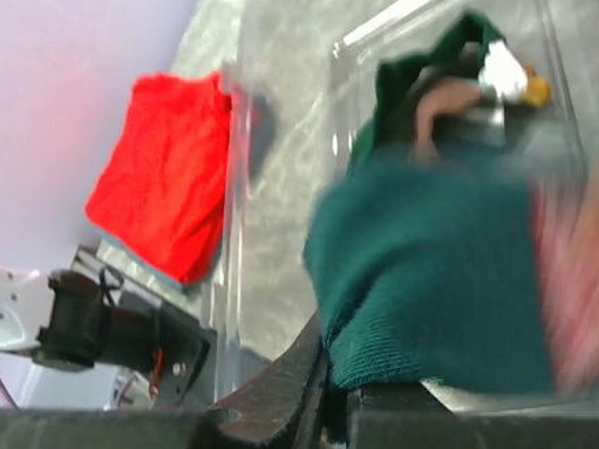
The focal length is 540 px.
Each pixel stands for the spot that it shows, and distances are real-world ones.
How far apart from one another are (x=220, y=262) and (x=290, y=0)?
1.061ft

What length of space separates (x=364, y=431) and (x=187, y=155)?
1.991 ft

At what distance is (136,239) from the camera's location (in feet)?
2.090

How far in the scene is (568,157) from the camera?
342mm

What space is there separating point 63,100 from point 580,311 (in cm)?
74.2

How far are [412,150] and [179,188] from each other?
0.307 metres

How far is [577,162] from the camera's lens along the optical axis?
1.101 ft

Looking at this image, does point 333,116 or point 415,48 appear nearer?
point 415,48

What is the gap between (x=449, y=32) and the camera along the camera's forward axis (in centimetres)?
36.8

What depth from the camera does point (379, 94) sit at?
1.340 ft

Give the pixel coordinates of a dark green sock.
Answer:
(425, 280)

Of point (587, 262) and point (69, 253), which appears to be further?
point (69, 253)

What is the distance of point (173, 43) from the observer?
885mm

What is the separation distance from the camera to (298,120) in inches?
22.35

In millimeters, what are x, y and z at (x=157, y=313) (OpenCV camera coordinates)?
(-156, 99, 617)

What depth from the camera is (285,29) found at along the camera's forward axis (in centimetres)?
64.5

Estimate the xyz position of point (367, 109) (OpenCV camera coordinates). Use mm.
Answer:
(63, -106, 498)

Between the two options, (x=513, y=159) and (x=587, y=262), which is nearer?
(x=587, y=262)
